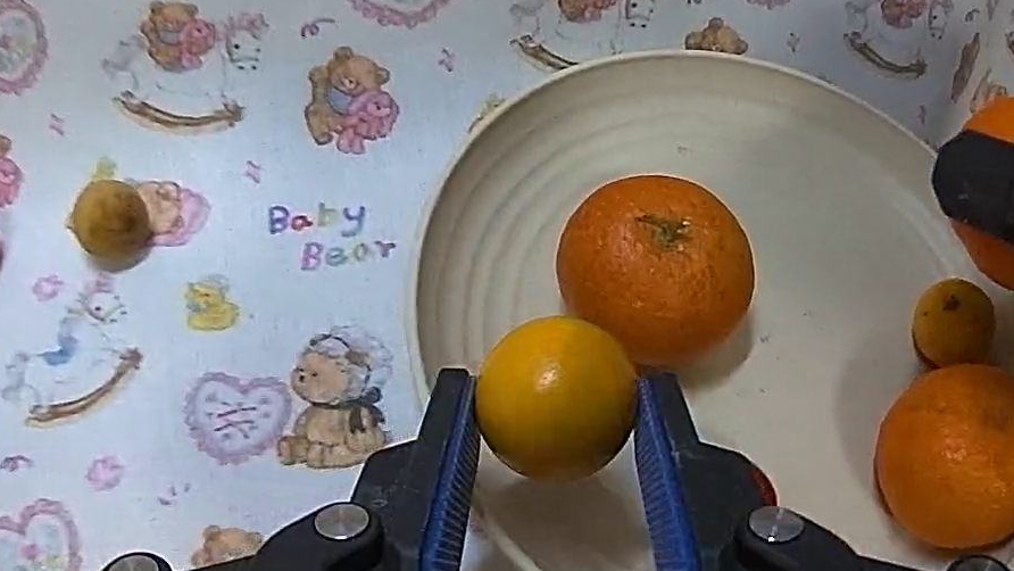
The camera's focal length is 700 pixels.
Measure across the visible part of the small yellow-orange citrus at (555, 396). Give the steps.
Physical span ≈ 2.8 cm
Edge pixels: (551, 479), (560, 315)
Span in the image = √((560 − 551)² + (479 − 315)²) = 164 px
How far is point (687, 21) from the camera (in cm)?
24.2
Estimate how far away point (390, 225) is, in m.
0.204
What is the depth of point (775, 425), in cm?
17.6
